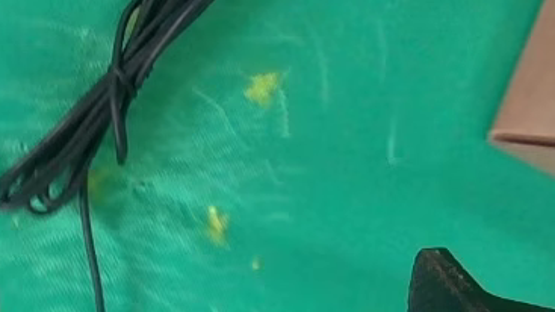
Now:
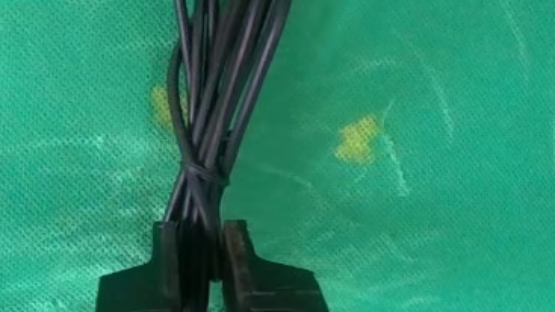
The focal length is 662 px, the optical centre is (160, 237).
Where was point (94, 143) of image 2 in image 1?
[80, 33]
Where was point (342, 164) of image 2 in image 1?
[248, 102]
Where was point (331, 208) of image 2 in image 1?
[234, 131]
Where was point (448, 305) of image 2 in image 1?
[298, 226]
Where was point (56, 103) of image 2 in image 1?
out of view
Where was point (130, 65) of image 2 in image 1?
out of view
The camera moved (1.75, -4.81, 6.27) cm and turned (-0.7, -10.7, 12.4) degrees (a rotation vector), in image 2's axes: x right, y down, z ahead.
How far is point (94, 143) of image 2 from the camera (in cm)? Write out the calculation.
Same point in image 1: (80, 33)
Lens distortion: small
Corrected for the turn = (80, 33) rotated by (0.7, 10.7, -12.4) degrees = (161, 35)
Parallax in y = 35 - 143 = -108 px
Pixels from centre = 35 - 237 = -202 px
Depth = (focal length * move down - pixels from centre * move ahead) / parallax = (662 * (-4.81) - (-202) * 6.27) / (-108) = (-3184.22 - (-1266.54)) / (-108) = -1917.68 / (-108) = 17.8 cm
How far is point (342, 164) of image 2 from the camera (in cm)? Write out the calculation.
Same point in image 1: (248, 102)
Lens distortion: small
Corrected for the turn = (248, 102) rotated by (0.7, 10.7, -12.4) degrees = (344, 58)
Parallax in y = 58 - 164 = -106 px
Pixels from centre = 58 - 237 = -179 px
Depth = (focal length * move down - pixels from centre * move ahead) / parallax = (662 * (-4.81) - (-179) * 6.27) / (-106) = (-3184.22 - (-1122.33)) / (-106) = -2061.89 / (-106) = 19.5 cm
